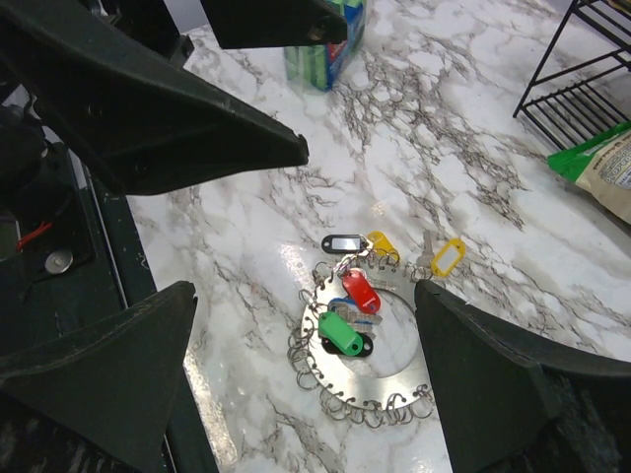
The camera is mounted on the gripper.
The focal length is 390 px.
Ranking the black-tagged key at <342, 242> and the surface at <590, 434> by depth, the farther comes out as the black-tagged key at <342, 242>.
The segment joining the surface at <471, 410> and the black-tagged key at <342, 242> has a length of 32.8 cm.
The surface at <300, 62> appears at a camera distance of 50.6 cm.
